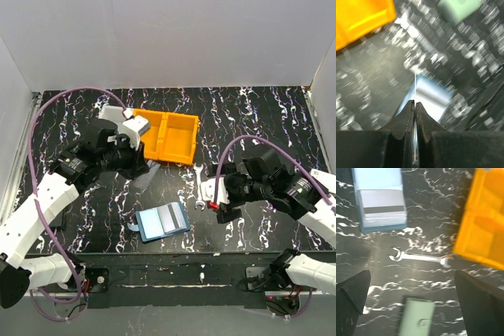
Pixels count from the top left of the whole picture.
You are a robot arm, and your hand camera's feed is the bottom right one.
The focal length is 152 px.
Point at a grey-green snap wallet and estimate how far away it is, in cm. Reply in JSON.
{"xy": [416, 316], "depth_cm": 36.1}
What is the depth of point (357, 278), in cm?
11.5
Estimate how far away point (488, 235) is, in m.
0.486
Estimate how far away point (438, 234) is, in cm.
40.6
